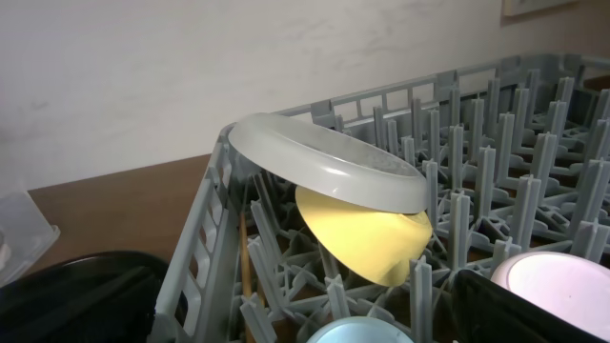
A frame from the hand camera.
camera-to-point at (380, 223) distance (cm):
21.1
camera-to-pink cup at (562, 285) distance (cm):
13.9
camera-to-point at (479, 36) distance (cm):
53.8
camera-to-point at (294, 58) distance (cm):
55.9
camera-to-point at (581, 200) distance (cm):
25.5
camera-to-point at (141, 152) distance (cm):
65.4
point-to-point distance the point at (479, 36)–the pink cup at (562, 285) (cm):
52.8
